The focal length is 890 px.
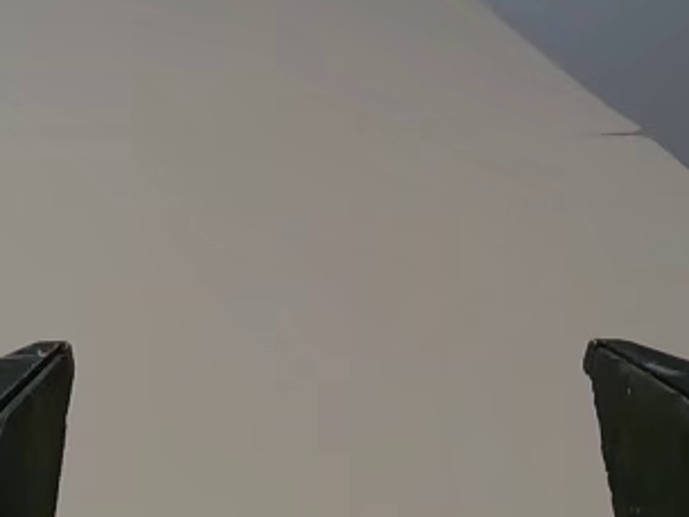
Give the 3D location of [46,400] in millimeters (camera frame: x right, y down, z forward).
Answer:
(-36, 17, 105)

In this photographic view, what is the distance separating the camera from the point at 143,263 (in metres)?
0.30

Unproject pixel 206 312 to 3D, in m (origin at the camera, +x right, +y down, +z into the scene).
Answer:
(-0.044, 0.017, 0.280)

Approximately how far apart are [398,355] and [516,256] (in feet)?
0.26

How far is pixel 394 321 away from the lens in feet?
0.93

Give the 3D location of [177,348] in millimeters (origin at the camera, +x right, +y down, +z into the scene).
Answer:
(-50, 27, 262)

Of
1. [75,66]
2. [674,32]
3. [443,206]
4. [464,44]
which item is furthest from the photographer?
[674,32]

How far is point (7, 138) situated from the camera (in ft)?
1.25

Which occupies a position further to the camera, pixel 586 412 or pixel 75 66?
pixel 75 66

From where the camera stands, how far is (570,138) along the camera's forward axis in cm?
42.9

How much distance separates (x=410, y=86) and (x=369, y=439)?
0.907 feet

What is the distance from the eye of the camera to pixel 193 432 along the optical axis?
232 mm

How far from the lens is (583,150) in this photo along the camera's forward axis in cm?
41.7

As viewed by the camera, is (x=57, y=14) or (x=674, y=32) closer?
(x=57, y=14)

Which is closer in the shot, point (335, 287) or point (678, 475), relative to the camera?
point (678, 475)

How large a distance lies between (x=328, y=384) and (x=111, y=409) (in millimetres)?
61

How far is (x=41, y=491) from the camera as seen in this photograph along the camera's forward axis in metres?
0.10

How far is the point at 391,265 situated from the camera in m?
0.32

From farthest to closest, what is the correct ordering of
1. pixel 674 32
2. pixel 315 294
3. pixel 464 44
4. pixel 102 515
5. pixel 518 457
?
pixel 674 32
pixel 464 44
pixel 315 294
pixel 518 457
pixel 102 515

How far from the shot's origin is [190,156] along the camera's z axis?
379 millimetres

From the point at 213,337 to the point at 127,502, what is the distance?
7.1 cm

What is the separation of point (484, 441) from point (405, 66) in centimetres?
30.6

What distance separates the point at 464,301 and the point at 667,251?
0.298 ft
